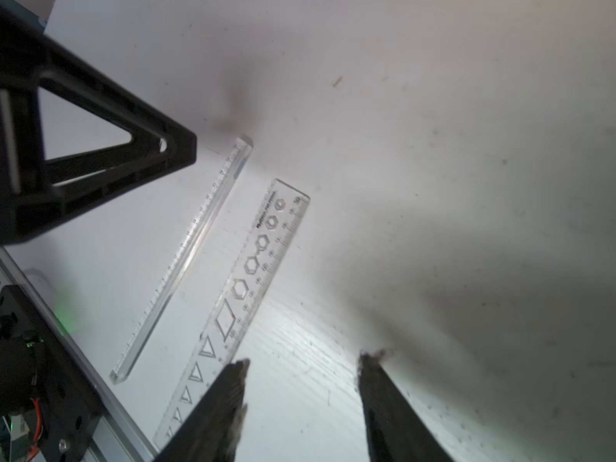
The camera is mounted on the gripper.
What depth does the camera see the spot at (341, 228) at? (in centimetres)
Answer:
15.9 centimetres.
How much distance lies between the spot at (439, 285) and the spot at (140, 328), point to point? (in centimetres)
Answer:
22.1 centimetres.
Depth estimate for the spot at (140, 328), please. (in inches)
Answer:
8.1 inches.
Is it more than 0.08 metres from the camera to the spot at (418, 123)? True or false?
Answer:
True.
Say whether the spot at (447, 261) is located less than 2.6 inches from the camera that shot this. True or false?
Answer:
False.
